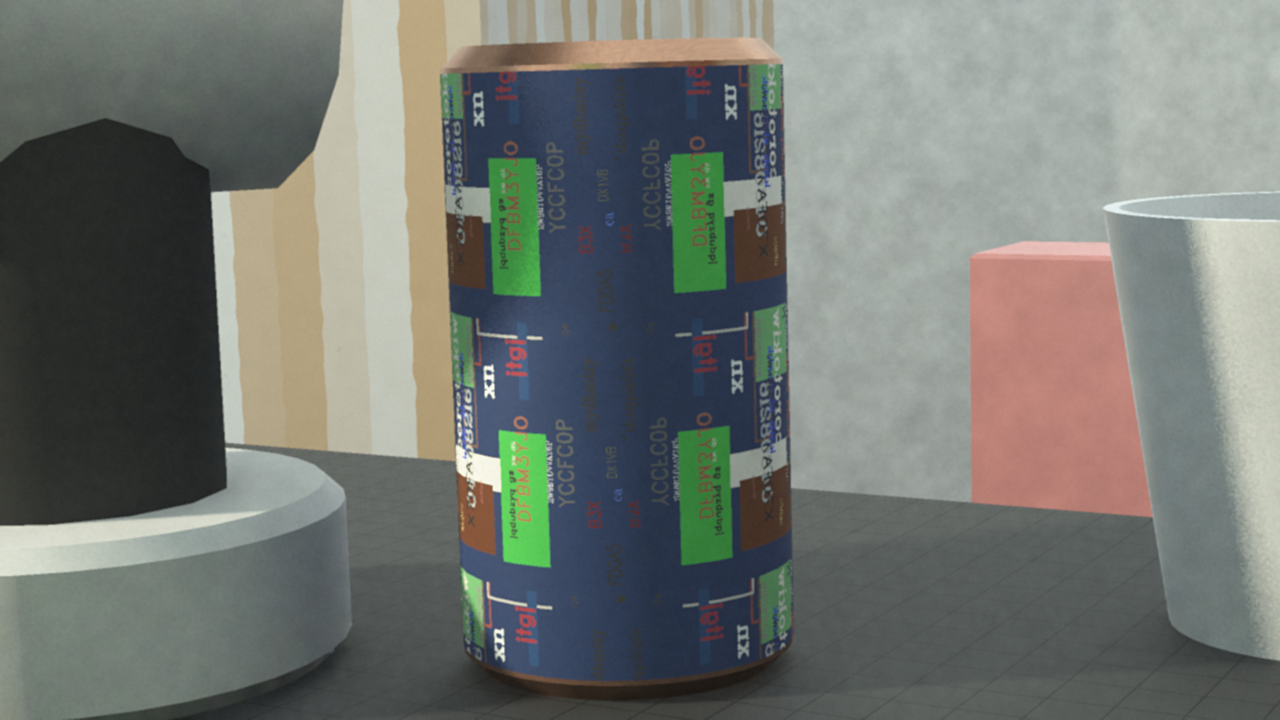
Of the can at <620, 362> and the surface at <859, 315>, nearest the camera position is the can at <620, 362>.
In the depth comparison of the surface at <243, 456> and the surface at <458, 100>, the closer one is the surface at <458, 100>.
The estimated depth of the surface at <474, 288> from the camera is 39.1 cm.
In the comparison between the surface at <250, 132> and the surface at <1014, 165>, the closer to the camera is the surface at <250, 132>.
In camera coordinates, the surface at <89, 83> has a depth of 38.2 cm.
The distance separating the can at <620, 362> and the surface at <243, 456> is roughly 11.9 cm.
